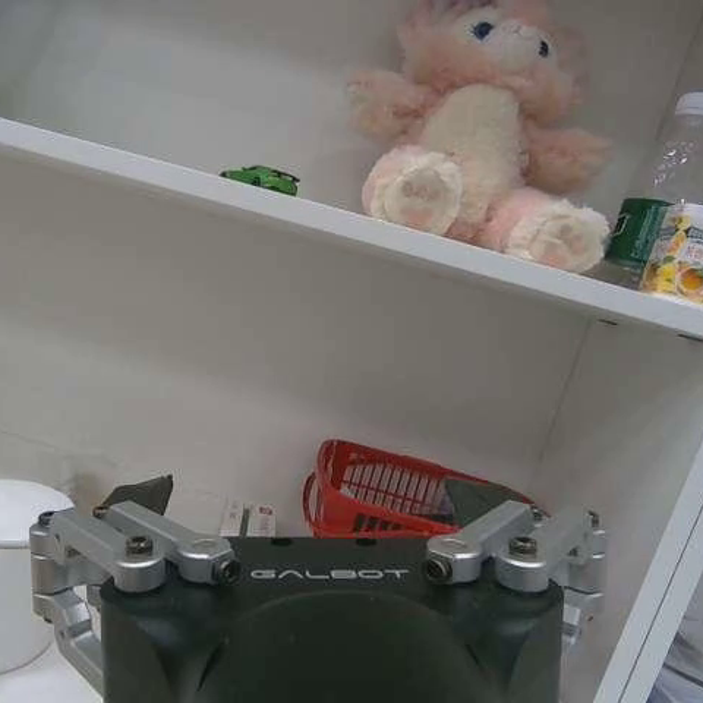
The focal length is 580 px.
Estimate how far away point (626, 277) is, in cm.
49.4
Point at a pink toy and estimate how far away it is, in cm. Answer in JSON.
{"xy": [479, 169], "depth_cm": 49.5}
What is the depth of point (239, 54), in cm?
62.5
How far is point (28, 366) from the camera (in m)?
0.701
